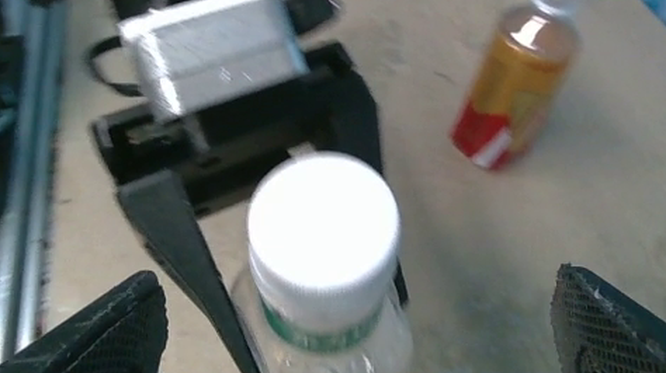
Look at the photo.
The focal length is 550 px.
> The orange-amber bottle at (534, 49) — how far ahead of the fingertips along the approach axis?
12.3 inches
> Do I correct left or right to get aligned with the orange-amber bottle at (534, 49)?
Right
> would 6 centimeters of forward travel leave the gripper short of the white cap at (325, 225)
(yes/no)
No
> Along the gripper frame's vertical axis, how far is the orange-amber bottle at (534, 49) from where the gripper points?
3.0 inches down
